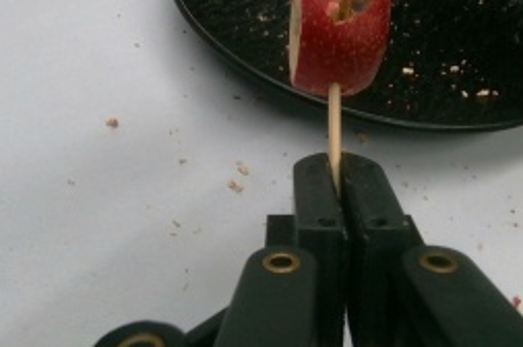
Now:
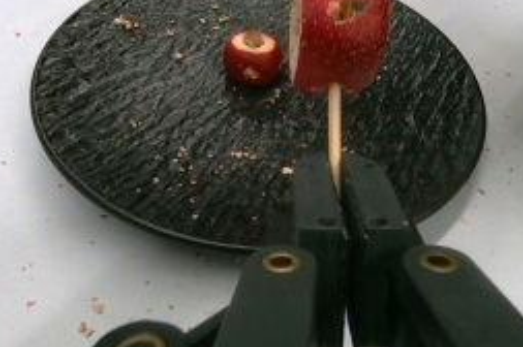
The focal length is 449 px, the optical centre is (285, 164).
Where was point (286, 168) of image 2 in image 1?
[405, 68]
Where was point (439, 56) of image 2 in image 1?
out of view
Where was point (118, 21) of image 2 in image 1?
out of view
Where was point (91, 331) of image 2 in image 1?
[241, 188]
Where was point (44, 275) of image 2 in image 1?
[190, 140]
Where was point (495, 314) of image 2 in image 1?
on the gripper
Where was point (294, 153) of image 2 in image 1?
[410, 58]
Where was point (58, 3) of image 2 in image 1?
out of view
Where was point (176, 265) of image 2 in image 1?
[309, 143]
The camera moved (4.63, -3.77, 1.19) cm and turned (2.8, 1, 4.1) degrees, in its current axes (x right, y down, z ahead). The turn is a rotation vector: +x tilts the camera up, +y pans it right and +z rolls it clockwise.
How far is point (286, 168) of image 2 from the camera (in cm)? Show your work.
Same point in image 1: (405, 68)
Lens distortion: small
Without the rotation = (405, 68) rotated by (-2.8, -1, -4.1) degrees = (389, 83)
Shift in x = 389 − 286 = 103 px
Pixels from centre = 389 − 285 = 104 px
Depth = (focal length × move right − pixels from centre × move ahead) ÷ shift = (449 × 4.63 − 104 × 1.19) ÷ 103 = (2078.87 − 123.76) ÷ 103 = 1955.11 ÷ 103 = 19.0 cm
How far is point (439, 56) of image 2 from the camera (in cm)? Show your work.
Same point in image 1: out of view, so can't triangulate
Depth by eye ≈ 24.0 cm
